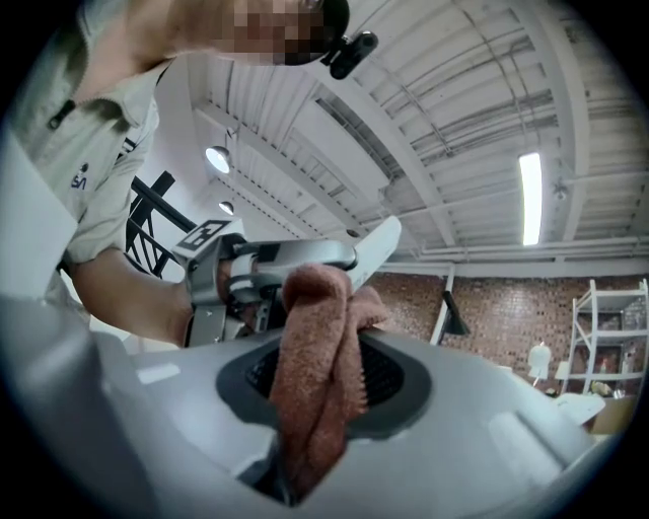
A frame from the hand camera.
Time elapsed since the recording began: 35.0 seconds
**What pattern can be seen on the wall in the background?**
The wall has a pattern of reddish-brown bricks.

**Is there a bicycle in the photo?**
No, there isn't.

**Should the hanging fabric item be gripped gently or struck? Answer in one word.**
Gently

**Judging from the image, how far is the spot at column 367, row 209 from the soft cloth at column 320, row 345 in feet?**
10.7

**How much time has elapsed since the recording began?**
35.0 seconds have elapsed since the recording began.

